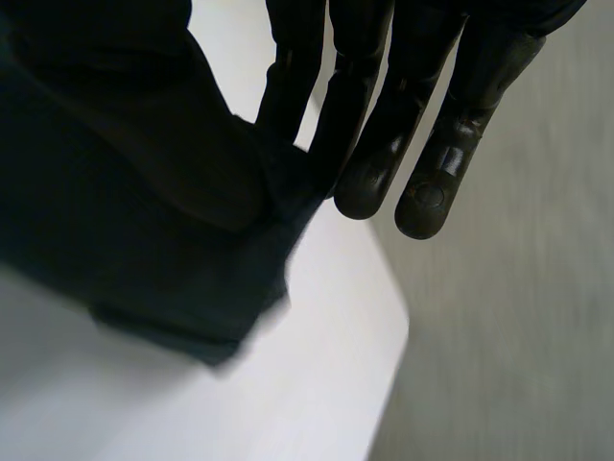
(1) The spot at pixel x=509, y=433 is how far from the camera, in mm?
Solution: Somewhere near 666mm.
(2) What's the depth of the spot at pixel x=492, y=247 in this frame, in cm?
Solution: It's roughly 60.7cm from the lens.
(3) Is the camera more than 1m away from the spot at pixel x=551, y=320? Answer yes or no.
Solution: no
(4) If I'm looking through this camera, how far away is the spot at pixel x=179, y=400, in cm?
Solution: Somewhere near 23.9cm.
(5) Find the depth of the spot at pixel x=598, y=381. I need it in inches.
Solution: Close to 23.2in.
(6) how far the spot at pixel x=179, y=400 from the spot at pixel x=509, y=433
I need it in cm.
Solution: It's about 66.8cm.
